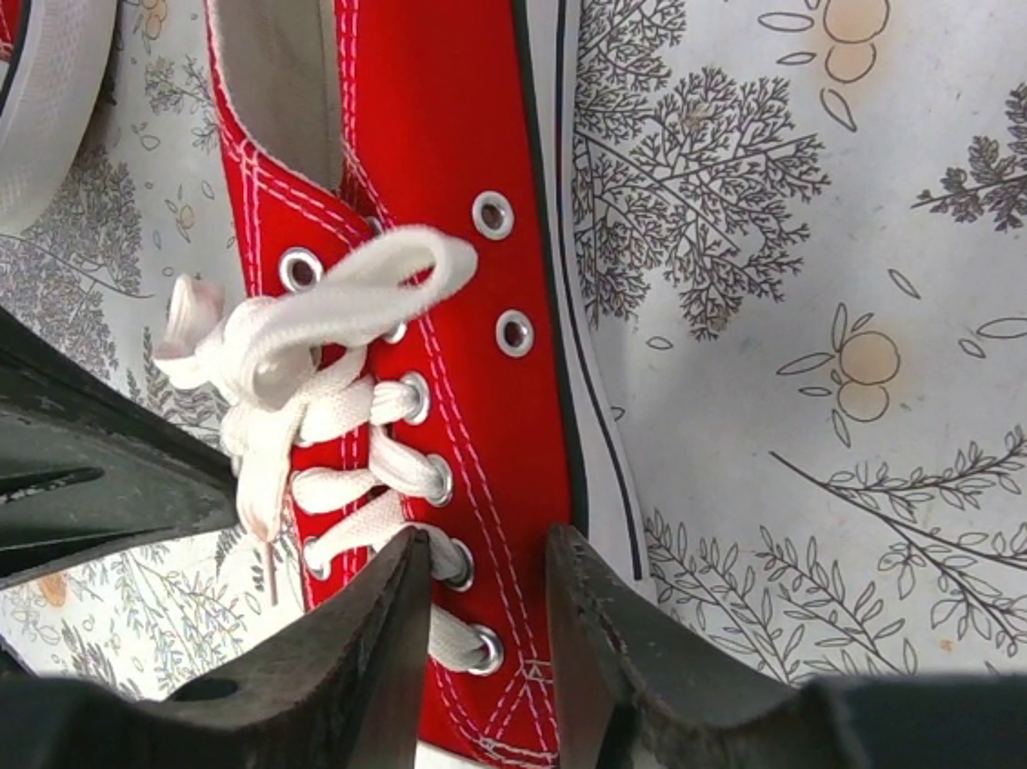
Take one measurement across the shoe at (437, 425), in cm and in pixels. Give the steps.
Real span ~ 8.0 cm
Edge pixels: (228, 451), (605, 405)
Span in the image = sqrt((605 - 228)**2 + (451 - 405)**2) = 380 px
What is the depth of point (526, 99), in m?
0.14
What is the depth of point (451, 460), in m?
0.14
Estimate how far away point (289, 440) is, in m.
0.15
